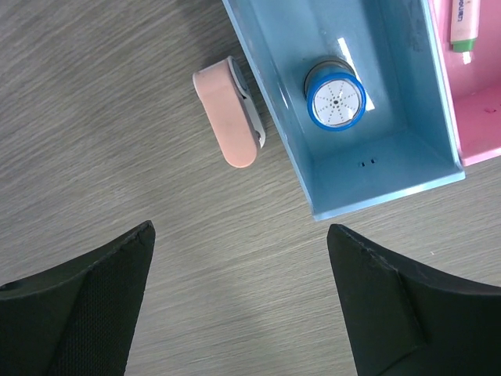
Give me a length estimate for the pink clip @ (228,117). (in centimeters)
I make the pink clip @ (228,117) about 6.3 cm.
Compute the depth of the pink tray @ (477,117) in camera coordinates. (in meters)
I'd estimate 0.170 m.
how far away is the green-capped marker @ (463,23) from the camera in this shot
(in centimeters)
Its depth is about 17.1 cm.
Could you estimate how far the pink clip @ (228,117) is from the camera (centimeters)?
The camera is 18.4 cm from the pink clip @ (228,117).
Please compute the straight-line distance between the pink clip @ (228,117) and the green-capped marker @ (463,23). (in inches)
I get 5.6 in.
